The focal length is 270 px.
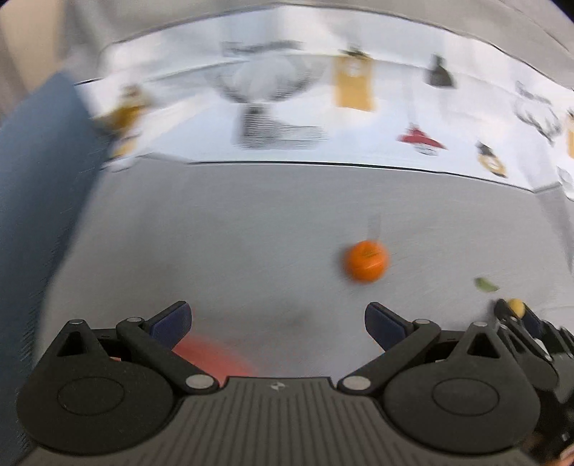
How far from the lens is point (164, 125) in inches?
14.88

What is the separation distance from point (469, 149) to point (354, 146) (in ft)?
0.695

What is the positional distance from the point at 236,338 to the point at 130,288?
12.2 centimetres

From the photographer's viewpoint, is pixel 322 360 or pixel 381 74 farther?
pixel 381 74

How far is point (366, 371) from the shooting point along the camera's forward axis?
0.212 feet

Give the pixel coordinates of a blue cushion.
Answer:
(36, 172)

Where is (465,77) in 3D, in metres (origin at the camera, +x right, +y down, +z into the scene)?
(0.348, -0.305, 0.338)

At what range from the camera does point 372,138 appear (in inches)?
13.78

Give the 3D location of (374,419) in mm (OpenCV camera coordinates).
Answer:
(21, 39, 46)

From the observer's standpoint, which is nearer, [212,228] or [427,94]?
[212,228]

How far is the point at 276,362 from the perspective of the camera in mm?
207

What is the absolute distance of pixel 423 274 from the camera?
242 mm

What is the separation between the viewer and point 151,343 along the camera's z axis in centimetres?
7.6

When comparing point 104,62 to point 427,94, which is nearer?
point 104,62

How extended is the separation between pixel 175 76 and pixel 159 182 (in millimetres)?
219

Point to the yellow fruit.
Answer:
(516, 307)

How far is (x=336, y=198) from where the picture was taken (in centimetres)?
29.8

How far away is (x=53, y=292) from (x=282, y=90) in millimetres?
427

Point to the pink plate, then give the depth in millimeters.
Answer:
[212,357], 185 millimeters

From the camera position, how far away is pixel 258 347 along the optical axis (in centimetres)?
21.4
